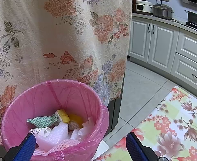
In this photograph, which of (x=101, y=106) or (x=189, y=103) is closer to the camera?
(x=101, y=106)

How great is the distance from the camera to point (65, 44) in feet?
1.099

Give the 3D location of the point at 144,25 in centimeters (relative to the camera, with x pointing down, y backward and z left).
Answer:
(-77.5, -155.7, -65.5)

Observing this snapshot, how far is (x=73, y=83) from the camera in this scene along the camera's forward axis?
0.337m

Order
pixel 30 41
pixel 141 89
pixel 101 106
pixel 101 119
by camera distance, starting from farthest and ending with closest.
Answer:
pixel 141 89 > pixel 30 41 > pixel 101 106 > pixel 101 119

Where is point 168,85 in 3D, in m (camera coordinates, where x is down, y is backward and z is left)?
(0.025, -1.508, -0.940)

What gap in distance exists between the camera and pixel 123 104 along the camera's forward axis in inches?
48.33

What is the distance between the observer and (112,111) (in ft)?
2.600

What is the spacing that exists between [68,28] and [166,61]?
158.9cm

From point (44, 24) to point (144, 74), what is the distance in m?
1.621

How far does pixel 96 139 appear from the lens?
0.188m

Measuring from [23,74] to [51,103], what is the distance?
0.126m

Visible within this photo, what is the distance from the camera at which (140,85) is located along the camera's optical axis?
1507 mm

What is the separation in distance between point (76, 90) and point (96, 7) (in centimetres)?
28.2

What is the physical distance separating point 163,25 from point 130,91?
971 mm

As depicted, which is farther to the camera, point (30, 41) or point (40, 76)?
point (40, 76)

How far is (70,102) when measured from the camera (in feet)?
1.231

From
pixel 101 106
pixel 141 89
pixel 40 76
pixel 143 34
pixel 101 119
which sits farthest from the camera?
pixel 143 34

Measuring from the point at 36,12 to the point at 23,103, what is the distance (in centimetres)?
25.1

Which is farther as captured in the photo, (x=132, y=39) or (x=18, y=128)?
(x=132, y=39)

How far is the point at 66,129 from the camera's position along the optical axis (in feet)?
1.082

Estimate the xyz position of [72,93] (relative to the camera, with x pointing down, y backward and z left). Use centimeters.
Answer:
(3.7, -35.5, 7.5)

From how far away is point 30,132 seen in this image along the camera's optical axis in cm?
30.4
